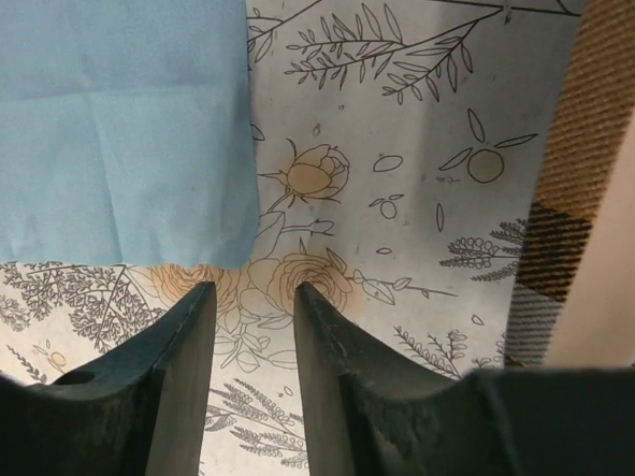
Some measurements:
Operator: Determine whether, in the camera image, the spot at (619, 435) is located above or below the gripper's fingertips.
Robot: Below
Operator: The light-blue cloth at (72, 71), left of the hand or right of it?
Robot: Left
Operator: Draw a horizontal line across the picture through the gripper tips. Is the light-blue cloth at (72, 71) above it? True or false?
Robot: True
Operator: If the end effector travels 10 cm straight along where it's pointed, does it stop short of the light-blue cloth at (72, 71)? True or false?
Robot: False
